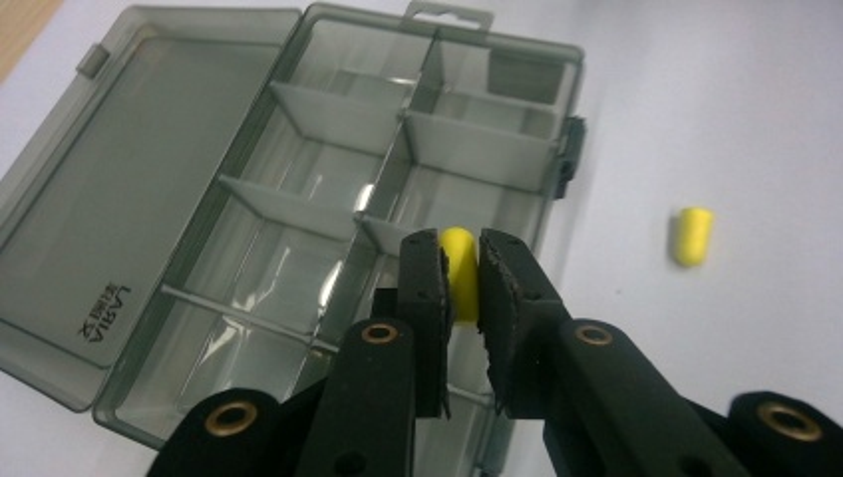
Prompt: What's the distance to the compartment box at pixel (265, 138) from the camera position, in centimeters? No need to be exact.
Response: Relative to the camera, the compartment box at pixel (265, 138) sits at a depth of 19 cm.

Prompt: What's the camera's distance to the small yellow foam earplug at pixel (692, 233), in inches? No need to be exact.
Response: Relative to the camera, the small yellow foam earplug at pixel (692, 233) sits at a depth of 7 in.

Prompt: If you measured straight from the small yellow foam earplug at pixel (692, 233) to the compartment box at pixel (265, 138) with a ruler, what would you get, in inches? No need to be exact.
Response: The real-world distance between the small yellow foam earplug at pixel (692, 233) and the compartment box at pixel (265, 138) is approximately 7 in.

